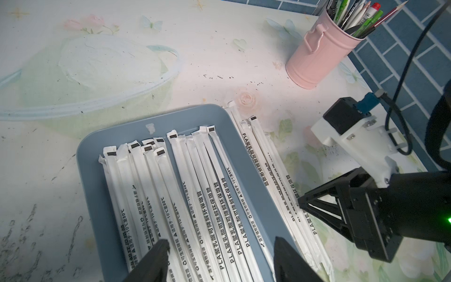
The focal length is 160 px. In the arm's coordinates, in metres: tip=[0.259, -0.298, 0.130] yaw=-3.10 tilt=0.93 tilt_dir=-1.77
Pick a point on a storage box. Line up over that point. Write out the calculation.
Storage box: at (91, 181)
Where the gripper would land: (193, 234)
Offset right in the image ≈ -0.112 m
Offset up in the image ≈ 0.050 m
Image right, in the arm's axes = (cos(yaw), sin(yaw)) = (cos(-3.10), sin(-3.10)) = (-0.999, -0.042)
Image up, in the arm's axes = (-sin(yaw), cos(yaw)) = (0.042, -0.999)
Move = offset right × image right + offset up × image up = -0.112 × (-0.999, -0.042) + 0.050 × (0.042, -0.999) = (0.114, -0.045) m
New position = tip + move = (0.259, -0.298) + (0.114, -0.045) = (0.373, -0.343) m
Length of the move = √(0.114² + (-0.045)²) = 0.123 m
Lined up to begin with (within 0.02 m)? 0.123 ≥ 0.02, so no
